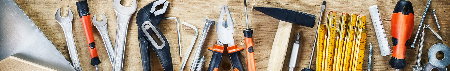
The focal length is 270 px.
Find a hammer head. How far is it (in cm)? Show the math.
Location: (289, 15)
Endpoints: (253, 7), (315, 21)
Apparent span = sqrt((315 - 253)^2 + (21 - 7)^2) = 64 px
Real span ≈ 11.0 cm
Depth = focal length * real span / apparent span = 270 * 11.0 / 64 = 46.4 cm
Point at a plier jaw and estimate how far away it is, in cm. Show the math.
Location: (225, 27)
Endpoints: (224, 5), (225, 43)
Apparent span = sqrt((225 - 224)^2 + (43 - 5)^2) = 38 px
Real span ≈ 6.6 cm
Depth = focal length * real span / apparent span = 270 * 6.6 / 38 = 46.9 cm
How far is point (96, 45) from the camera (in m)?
0.513
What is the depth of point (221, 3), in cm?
49.1
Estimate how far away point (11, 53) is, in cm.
49.8
